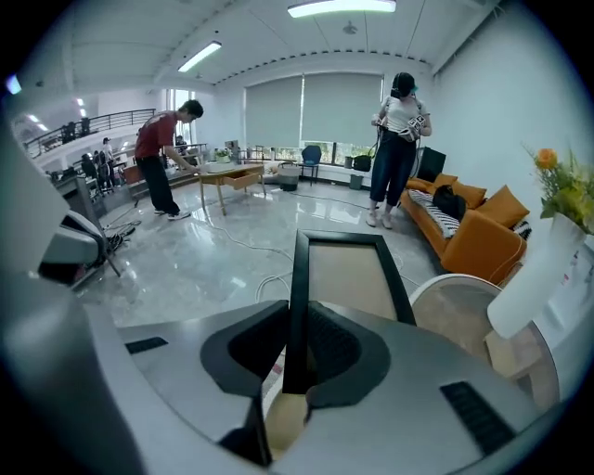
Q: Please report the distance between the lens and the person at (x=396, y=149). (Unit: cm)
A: 99.5 cm
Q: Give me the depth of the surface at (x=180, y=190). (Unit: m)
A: 2.430 m
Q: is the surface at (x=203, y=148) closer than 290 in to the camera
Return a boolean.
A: True
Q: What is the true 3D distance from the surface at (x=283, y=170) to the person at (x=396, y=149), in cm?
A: 159.8 cm
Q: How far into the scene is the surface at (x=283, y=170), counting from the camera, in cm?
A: 211.4 cm
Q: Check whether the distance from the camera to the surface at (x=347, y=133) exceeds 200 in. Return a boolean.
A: False
